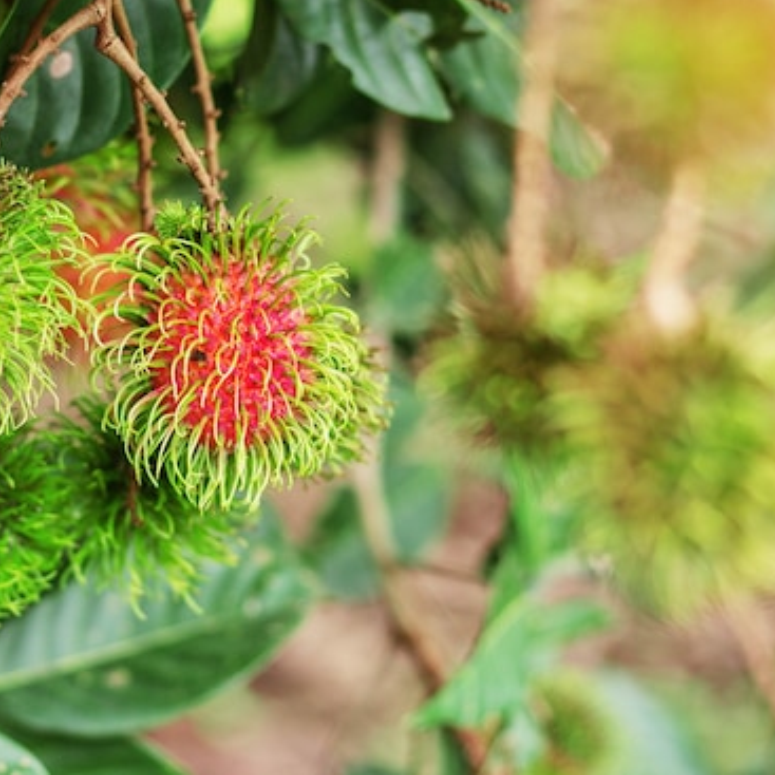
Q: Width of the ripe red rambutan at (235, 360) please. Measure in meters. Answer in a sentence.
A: To grasp the ripe red rambutan at (235, 360), the gripper must open about 0.057 meters.
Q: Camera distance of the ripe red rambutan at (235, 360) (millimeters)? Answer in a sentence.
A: The distance from the camera to the ripe red rambutan at (235, 360) is 381 millimeters.
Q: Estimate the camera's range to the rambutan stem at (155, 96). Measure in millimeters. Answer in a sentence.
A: In camera coordinates, the rambutan stem at (155, 96) has a depth of 370 millimeters.
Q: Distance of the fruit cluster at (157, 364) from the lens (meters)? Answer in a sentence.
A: Seen from the camera, the fruit cluster at (157, 364) lies at a depth of 0.381 meters.
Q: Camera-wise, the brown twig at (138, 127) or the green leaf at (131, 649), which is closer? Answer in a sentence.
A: For the brown twig at (138, 127) versus the green leaf at (131, 649), closer to the camera is the brown twig.
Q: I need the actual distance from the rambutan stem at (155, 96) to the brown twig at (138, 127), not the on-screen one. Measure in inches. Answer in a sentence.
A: The 3D distance between the rambutan stem at (155, 96) and the brown twig at (138, 127) comes to 1.0 inches.
